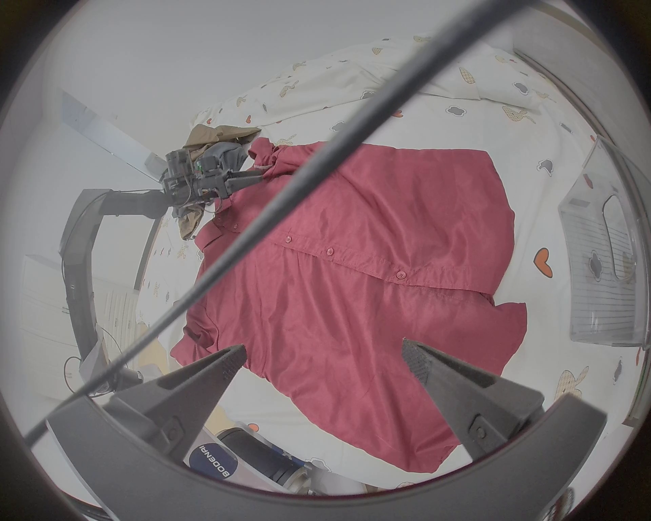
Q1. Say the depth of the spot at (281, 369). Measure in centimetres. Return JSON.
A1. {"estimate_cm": 24.0}

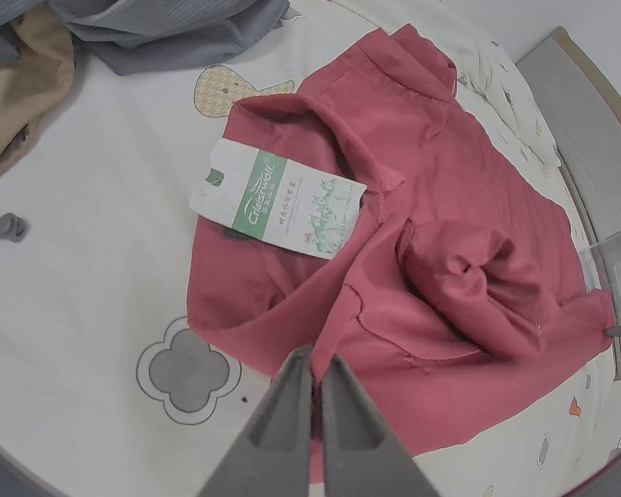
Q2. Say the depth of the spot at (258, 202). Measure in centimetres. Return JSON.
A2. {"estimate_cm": 13.2}

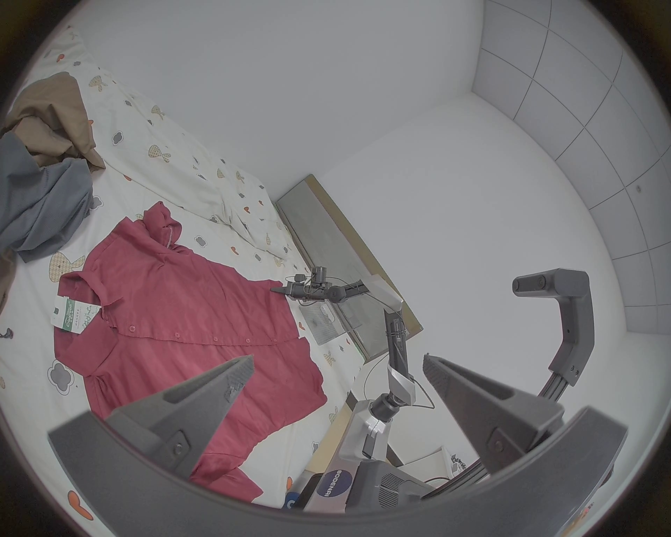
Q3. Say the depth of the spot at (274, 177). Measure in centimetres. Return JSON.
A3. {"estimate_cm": 127.5}

